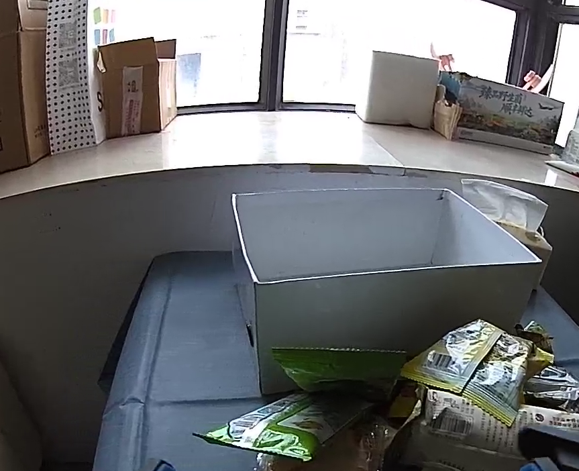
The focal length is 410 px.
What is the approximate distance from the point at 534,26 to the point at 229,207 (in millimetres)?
1061

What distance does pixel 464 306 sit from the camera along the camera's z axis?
0.364 meters

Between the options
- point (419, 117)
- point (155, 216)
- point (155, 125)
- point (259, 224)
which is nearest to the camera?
point (259, 224)

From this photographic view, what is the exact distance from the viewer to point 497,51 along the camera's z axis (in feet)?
3.503

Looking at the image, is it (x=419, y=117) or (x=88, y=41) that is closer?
(x=88, y=41)

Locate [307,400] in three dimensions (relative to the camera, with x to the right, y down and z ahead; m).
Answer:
(0.013, 0.128, 0.306)

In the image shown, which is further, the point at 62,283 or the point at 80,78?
the point at 80,78

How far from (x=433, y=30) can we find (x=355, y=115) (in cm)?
35.9

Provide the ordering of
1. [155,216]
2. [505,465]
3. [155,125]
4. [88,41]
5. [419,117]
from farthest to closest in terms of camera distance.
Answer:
[419,117] → [155,125] → [88,41] → [155,216] → [505,465]

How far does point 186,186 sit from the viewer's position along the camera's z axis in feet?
1.915

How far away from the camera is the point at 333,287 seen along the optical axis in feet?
1.062

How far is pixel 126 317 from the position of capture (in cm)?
65.3

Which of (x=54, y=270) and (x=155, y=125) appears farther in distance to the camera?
(x=155, y=125)

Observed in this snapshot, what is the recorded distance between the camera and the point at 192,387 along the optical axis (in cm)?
36.9

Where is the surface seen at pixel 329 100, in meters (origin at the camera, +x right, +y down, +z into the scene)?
(0.098, -0.387, 1.125)

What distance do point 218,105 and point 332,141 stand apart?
18.76 inches

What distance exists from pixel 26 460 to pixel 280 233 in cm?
74.2

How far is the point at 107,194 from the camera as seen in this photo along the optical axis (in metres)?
0.573

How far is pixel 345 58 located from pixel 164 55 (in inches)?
18.67

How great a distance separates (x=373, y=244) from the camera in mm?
554

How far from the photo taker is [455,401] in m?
0.258

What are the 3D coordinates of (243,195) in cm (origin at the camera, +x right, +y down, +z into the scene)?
(-5.5, -4.9, 49.2)

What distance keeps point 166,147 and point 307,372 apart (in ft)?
1.827
